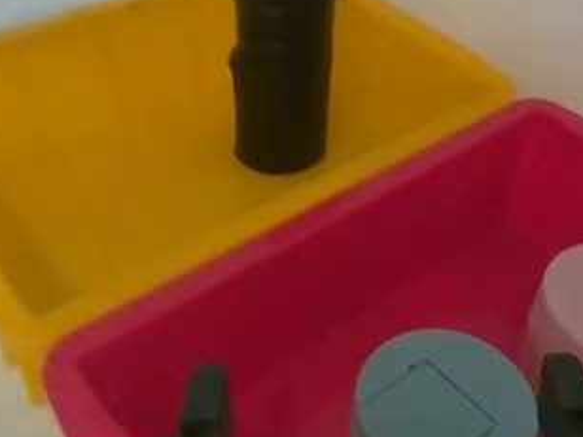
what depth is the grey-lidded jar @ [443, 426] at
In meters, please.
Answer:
0.193 meters
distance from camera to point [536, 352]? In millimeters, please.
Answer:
236 millimeters
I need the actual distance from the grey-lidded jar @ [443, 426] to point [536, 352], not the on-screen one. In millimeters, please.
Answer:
59 millimeters
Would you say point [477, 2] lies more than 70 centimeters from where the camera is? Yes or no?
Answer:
no
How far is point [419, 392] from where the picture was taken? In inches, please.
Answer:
7.9 inches
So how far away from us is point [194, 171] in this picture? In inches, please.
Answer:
15.4 inches
